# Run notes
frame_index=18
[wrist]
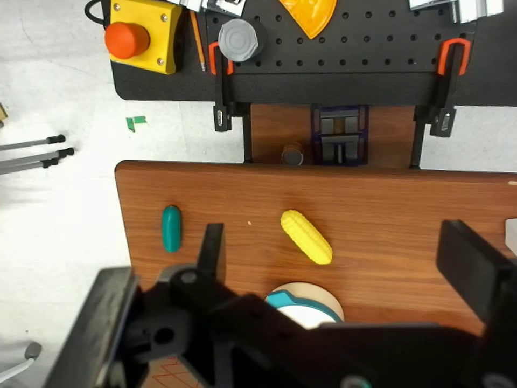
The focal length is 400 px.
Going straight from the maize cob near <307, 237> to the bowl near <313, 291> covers 9.8 centimetres.
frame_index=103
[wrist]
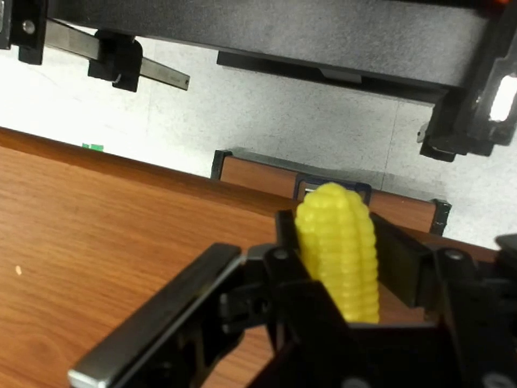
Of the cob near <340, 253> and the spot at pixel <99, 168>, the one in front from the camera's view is the cob near <340, 253>.
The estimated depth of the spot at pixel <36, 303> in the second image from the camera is 25.0 centimetres.
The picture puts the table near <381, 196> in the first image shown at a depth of 49.5 centimetres.
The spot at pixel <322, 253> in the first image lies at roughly 50.7 centimetres from the camera.
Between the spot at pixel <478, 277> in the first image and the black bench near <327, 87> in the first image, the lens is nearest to the spot at pixel <478, 277> in the first image.
